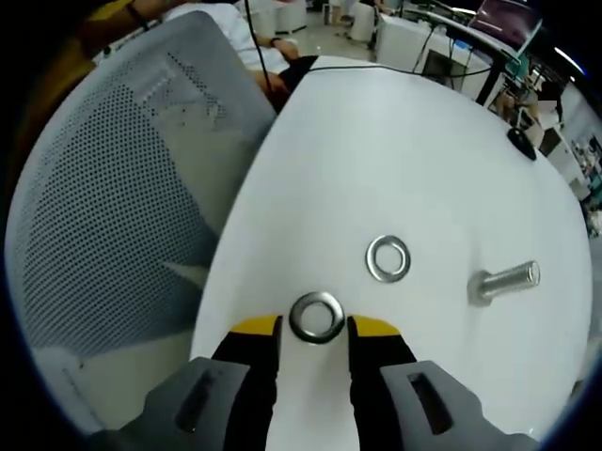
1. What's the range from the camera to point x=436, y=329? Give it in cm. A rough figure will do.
Looks like 11 cm.
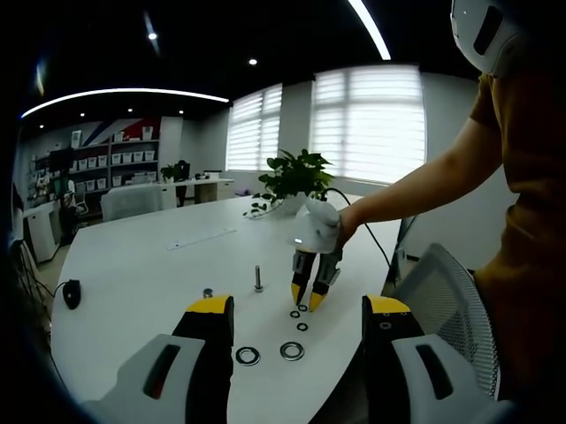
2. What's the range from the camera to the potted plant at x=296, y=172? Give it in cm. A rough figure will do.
Looks like 100 cm.
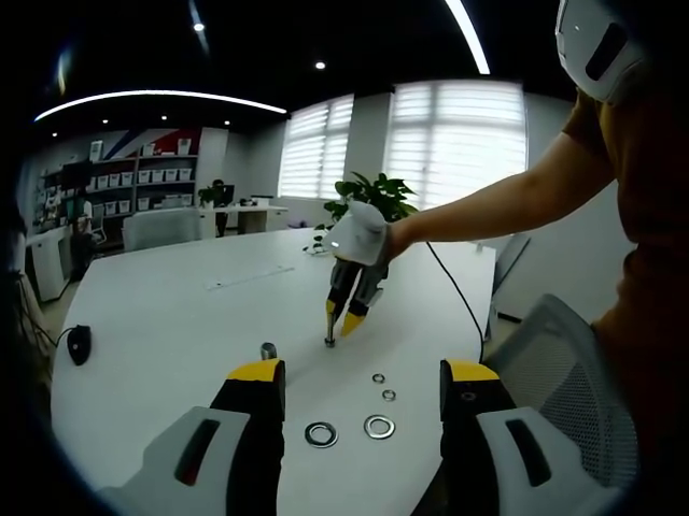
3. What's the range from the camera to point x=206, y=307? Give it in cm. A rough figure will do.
Looks like 40 cm.
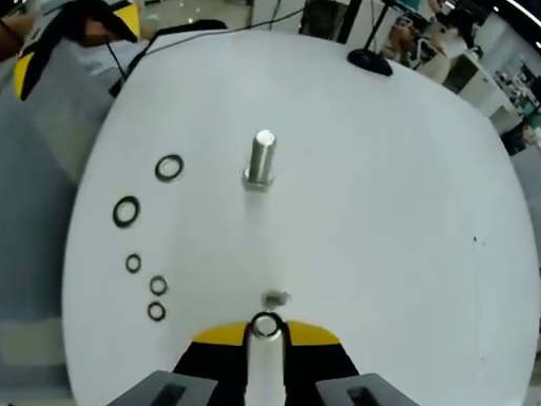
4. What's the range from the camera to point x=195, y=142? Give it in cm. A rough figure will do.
Looks like 24 cm.
